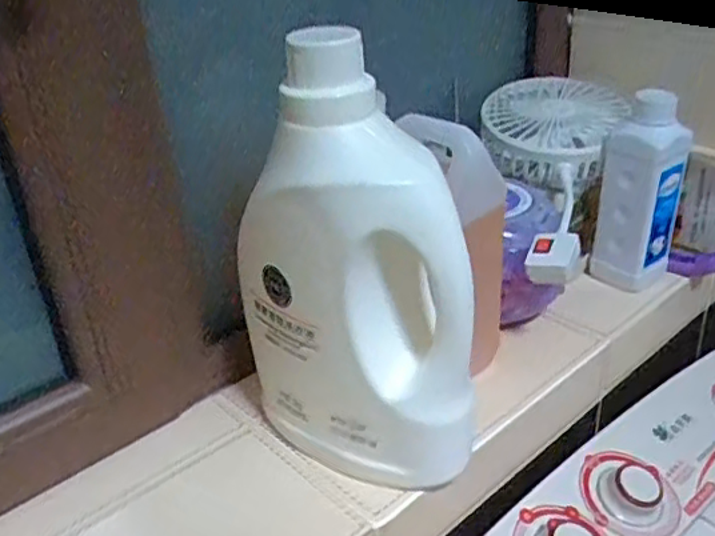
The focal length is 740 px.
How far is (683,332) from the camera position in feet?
2.572

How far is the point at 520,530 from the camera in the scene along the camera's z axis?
2.020 ft

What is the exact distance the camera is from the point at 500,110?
0.820m

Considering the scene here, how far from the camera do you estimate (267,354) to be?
0.574 m

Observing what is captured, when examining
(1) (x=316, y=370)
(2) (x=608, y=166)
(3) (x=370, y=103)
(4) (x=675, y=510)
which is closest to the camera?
(3) (x=370, y=103)

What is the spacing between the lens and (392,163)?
47.2 centimetres

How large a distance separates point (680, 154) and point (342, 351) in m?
0.399

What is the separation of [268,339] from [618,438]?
0.355m

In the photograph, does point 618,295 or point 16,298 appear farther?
point 618,295

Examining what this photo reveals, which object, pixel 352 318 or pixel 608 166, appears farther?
pixel 608 166

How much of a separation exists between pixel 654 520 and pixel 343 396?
1.028 ft

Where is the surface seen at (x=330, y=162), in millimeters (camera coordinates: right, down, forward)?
(-18, -69, 482)

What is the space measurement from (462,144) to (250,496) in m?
0.315

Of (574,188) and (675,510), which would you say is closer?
(675,510)

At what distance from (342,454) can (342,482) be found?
0.074 feet

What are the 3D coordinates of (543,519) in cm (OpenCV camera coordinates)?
(15.7, 21.2, 62.5)

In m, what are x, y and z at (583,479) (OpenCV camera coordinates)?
(0.203, 0.190, 0.667)

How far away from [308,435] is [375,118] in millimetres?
248

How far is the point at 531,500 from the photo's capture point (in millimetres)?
637

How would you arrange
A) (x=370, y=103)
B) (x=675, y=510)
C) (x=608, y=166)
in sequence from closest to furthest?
(x=370, y=103)
(x=675, y=510)
(x=608, y=166)

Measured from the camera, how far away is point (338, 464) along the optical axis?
22.10 inches

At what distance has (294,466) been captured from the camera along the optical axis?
0.576m

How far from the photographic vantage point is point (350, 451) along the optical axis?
549 mm
